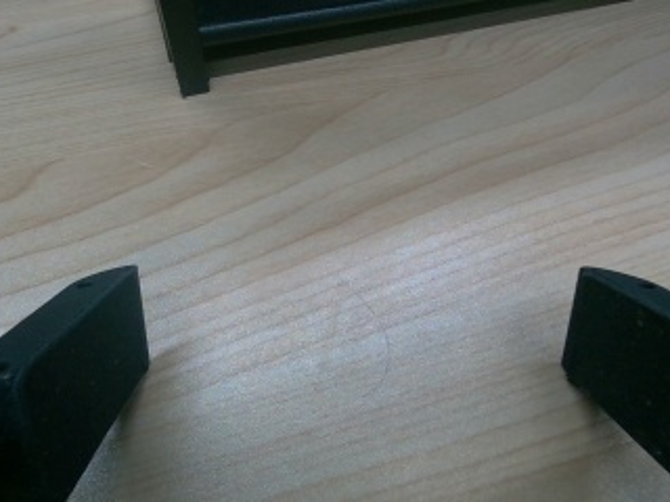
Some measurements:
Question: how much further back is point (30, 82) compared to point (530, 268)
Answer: 4.4cm

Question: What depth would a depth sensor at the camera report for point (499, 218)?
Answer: 13.0cm

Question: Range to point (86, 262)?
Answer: 11.6cm

